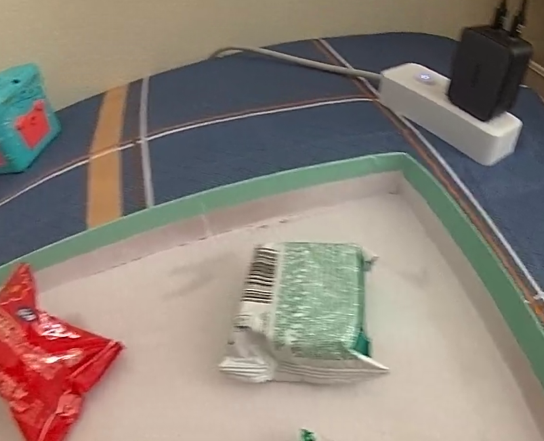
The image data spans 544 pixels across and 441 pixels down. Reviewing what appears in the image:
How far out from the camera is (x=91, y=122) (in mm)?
381

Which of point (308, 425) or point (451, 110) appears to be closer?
point (308, 425)

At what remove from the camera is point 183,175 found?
0.289 m

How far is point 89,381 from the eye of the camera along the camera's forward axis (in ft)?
0.567

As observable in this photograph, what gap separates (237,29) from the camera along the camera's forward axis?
0.447 meters

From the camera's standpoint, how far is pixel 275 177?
23.5 centimetres

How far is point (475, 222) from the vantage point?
241mm

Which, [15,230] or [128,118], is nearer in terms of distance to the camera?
[15,230]

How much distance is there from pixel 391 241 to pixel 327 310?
82 mm

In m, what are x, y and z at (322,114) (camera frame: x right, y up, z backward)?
(0.039, 0.088, -0.334)

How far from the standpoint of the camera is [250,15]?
0.440 meters

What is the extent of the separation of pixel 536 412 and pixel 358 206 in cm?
15.5

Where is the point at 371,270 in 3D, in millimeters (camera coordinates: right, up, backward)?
(53, -26, -217)

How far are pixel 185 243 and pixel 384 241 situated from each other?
11.4cm

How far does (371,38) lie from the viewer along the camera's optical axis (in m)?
0.475

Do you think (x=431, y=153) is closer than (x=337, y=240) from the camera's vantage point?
No

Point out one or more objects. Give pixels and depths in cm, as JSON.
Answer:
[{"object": "tray", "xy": [528, 334], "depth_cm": 15.8}, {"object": "green packet", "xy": [305, 314], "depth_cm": 16.7}, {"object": "red bag", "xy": [34, 361], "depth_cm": 15.3}]

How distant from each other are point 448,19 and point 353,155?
358mm
